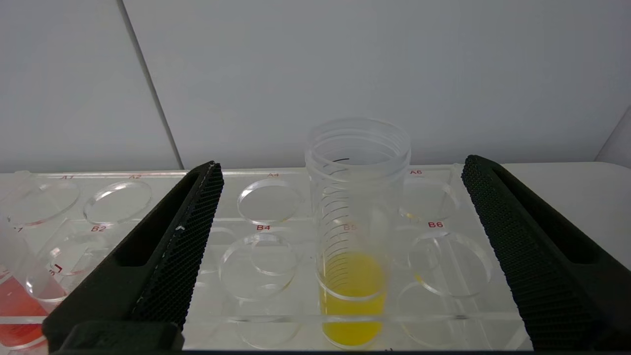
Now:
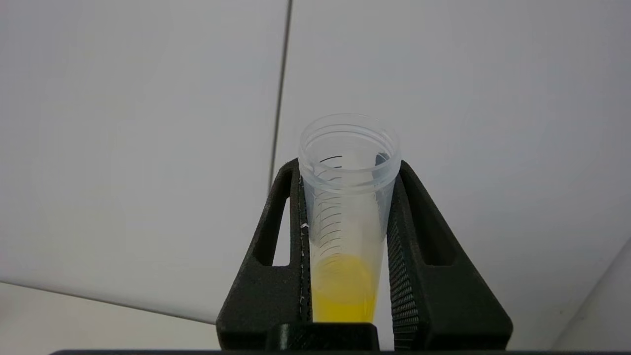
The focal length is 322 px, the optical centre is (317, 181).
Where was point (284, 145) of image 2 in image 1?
out of view
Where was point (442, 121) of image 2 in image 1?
out of view
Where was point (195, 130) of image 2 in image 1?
out of view
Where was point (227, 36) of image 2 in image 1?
out of view
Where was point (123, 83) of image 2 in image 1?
out of view
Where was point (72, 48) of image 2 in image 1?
out of view
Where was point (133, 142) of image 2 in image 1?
out of view
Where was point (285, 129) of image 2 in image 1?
out of view
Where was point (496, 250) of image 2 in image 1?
out of view
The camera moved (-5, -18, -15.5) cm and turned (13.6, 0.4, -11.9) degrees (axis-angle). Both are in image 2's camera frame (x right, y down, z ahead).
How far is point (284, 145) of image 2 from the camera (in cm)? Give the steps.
Same point in image 1: out of view, so can't triangulate
Depth by eye ~ 33.4 cm
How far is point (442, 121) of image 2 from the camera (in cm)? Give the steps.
Same point in image 1: out of view, so can't triangulate
Depth by eye ~ 31.1 cm
